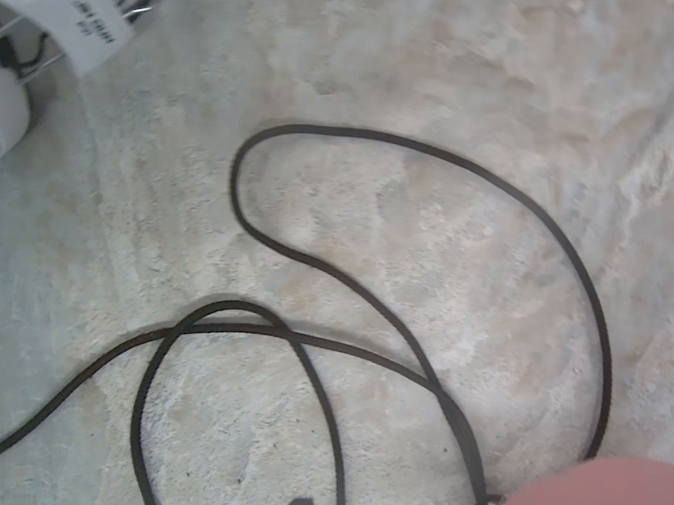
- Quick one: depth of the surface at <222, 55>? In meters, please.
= 0.239
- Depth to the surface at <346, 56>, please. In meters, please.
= 0.230
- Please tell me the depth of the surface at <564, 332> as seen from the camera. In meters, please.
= 0.204
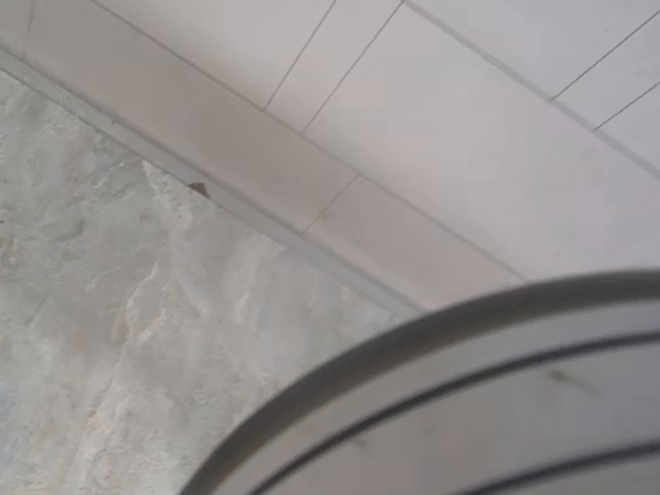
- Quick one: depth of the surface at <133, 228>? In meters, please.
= 0.455
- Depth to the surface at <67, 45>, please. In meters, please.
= 0.483
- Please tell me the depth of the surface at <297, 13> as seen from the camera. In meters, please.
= 0.448
